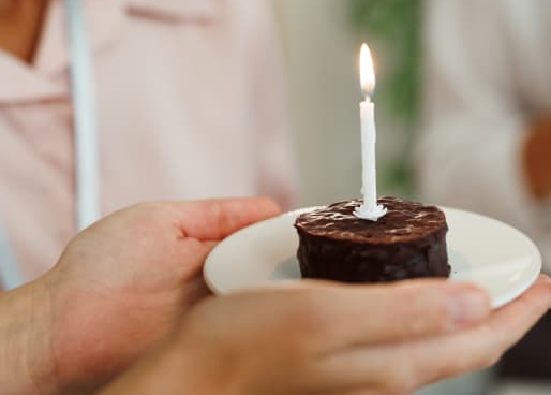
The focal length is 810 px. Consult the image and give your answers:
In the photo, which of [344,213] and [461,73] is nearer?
[344,213]

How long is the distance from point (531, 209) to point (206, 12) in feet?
1.31

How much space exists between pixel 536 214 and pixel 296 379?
60cm

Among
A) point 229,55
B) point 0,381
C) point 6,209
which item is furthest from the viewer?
point 229,55

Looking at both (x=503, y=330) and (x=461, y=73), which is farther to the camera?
(x=461, y=73)

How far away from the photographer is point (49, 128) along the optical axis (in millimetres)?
526

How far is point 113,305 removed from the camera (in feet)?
1.38

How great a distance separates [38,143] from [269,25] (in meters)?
0.27

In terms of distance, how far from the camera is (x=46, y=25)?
0.54 m

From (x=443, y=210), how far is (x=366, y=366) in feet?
0.56

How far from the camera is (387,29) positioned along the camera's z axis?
111 cm

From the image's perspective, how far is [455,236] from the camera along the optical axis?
45 cm

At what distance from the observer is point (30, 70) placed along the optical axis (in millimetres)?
523

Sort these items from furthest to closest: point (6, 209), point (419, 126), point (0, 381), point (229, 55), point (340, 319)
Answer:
1. point (419, 126)
2. point (229, 55)
3. point (6, 209)
4. point (0, 381)
5. point (340, 319)

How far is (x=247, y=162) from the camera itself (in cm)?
68

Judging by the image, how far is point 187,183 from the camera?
0.60m

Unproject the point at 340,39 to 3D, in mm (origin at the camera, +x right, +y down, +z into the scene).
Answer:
(92, -224, 1143)

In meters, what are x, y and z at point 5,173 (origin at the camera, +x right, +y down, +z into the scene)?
(-0.17, -0.02, 0.52)

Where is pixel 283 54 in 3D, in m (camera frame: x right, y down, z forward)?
(0.01, -0.20, 1.12)

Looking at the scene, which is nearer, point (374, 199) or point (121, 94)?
point (374, 199)

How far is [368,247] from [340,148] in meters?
0.67

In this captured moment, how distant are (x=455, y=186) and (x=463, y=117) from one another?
0.07 m

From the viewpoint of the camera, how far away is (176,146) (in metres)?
0.61
